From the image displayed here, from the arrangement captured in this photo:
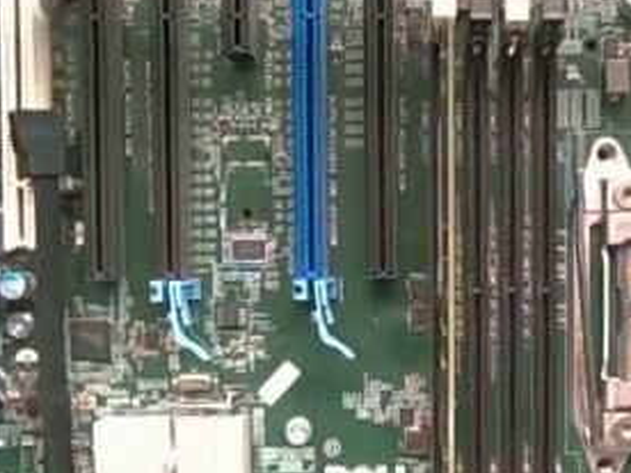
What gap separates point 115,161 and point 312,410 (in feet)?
0.308

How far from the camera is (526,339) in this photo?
26.5 cm

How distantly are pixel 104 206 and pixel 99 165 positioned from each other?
13 mm

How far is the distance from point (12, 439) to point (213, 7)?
14.4 cm

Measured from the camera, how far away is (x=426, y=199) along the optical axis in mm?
271

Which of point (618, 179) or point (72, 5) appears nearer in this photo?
point (618, 179)

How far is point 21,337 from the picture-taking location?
0.279m

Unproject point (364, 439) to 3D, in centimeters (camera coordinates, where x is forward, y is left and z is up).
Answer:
(27.0, -1.5, -6.2)

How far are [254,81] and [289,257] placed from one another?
5.4 cm

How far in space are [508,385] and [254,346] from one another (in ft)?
0.254

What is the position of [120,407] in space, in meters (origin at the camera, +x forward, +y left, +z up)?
(0.277, 0.059, -0.052)

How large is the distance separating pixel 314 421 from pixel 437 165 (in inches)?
3.37

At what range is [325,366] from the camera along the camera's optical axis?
27.2cm

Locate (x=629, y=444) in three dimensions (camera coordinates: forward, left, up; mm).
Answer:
(257, -94, -62)

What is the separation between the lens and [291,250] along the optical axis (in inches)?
10.79

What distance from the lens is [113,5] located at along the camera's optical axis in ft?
0.910

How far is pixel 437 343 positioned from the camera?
26.8 centimetres

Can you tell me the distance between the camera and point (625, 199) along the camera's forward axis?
0.260m

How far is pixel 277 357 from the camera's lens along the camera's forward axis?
27.3cm
